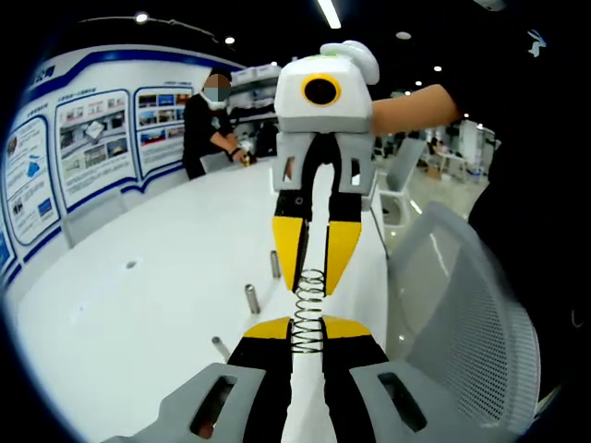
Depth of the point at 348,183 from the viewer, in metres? 0.131
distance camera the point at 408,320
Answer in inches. 9.9
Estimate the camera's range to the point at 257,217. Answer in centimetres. 59.9
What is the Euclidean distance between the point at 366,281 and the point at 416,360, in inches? 6.9
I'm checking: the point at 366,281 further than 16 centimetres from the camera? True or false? True.
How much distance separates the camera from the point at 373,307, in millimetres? 285
